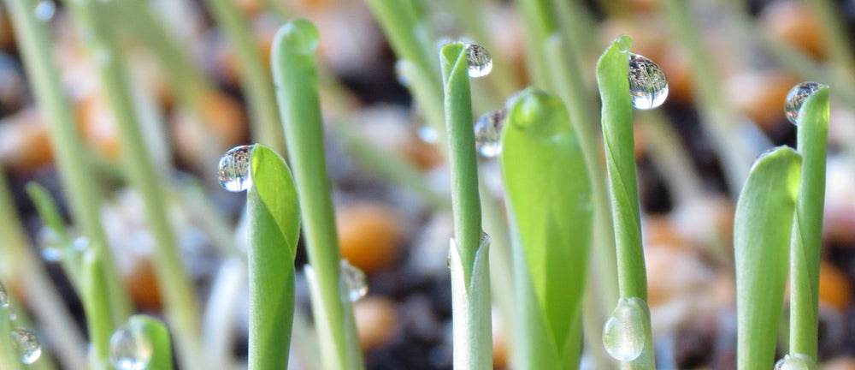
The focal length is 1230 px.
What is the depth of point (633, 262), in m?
0.070
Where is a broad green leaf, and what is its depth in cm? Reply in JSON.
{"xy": [548, 209], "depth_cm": 6.6}
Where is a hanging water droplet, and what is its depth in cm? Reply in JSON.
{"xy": [625, 330], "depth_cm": 7.1}
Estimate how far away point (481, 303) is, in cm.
7.4
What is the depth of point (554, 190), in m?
0.065
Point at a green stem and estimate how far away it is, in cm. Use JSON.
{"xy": [808, 228], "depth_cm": 7.3}
